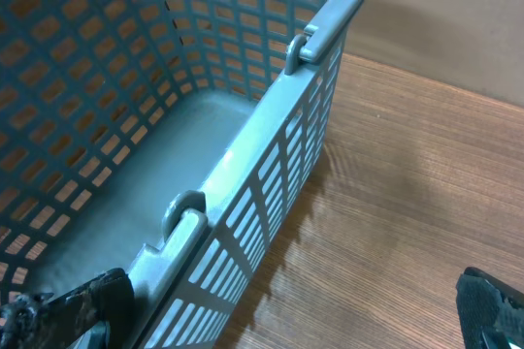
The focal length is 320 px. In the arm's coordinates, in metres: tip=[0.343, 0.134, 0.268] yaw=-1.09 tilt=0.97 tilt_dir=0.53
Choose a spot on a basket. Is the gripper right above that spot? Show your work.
Basket: pixel (109, 68)
Where the gripper would land: (312, 332)
Offset right in the picture ~ -0.220 m
Offset up in the picture ~ 0.253 m
Picture right, in the arm's axes = (cos(yaw), sin(yaw)) = (cos(-1.09), sin(-1.09)) = (0.462, -0.887)
Picture up, in the arm's axes = (-sin(yaw), cos(yaw)) = (0.887, 0.462)
Move = offset right * picture right + offset up * picture up = -0.220 * (0.462, -0.887) + 0.253 * (0.887, 0.462) = (0.123, 0.312) m
New position = tip + move = (0.343, 0.134) + (0.123, 0.312) = (0.466, 0.446) m
Length of the move = sqrt(0.123**2 + 0.312**2) = 0.335 m
Lined up (within 0.02 m)? 0.335 >= 0.02, so no
